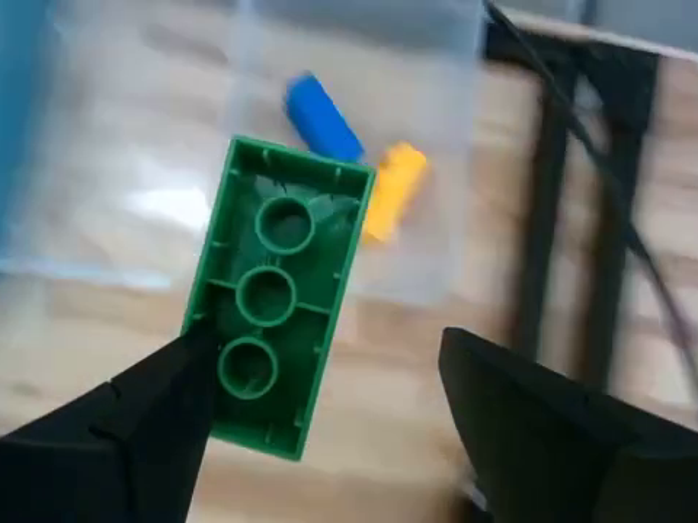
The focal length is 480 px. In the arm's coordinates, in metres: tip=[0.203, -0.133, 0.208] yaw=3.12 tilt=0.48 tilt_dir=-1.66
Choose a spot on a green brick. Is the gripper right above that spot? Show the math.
Green brick: pixel (291, 249)
Spot straight below the gripper: (335, 344)
Offset right in the picture ≈ -0.010 m
Offset up in the picture ≈ 0.021 m
Picture right, in the arm's axes = (cos(yaw), sin(yaw)) = (cos(3.12), sin(3.12)) = (-1.000, 0.022)
Picture up, in the arm's axes = (-sin(yaw), cos(yaw)) = (-0.022, -1.000)
Move = offset right × picture right + offset up × picture up = -0.010 × (-1.000, 0.022) + 0.021 × (-0.022, -1.000) = (0.010, -0.021) m
Target = tip + move = (0.203, -0.133) + (0.010, -0.021) = (0.213, -0.154) m
Distance to move = √(0.010² + (-0.021)²) = 0.023 m
Lined up (within 0.02 m)? 0.023 ≥ 0.02, so no
